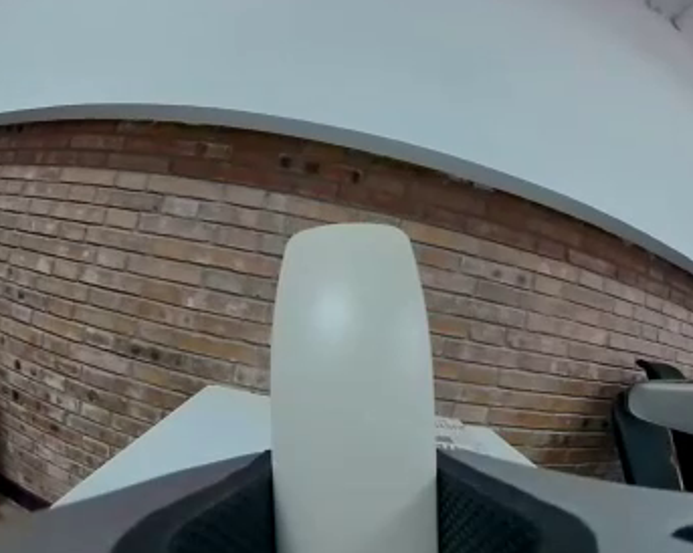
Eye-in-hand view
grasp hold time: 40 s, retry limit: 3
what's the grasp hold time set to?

The grasp hold time is 40 s.

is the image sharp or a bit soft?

a bit soft

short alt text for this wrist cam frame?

Gripper holding a smooth white object near a brick wall

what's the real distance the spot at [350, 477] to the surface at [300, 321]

4.6 centimeters.

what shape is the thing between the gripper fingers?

elongated with rounded corners

